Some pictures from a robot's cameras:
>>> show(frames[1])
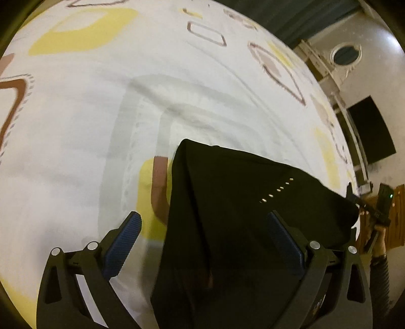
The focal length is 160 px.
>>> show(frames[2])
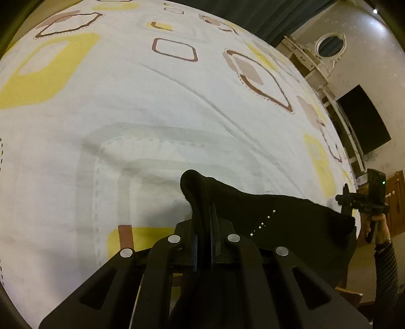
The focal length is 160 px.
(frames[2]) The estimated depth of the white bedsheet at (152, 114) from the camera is 0.18m.
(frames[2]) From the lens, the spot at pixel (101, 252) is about 0.10m away.
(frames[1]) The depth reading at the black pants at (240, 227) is 0.14m.
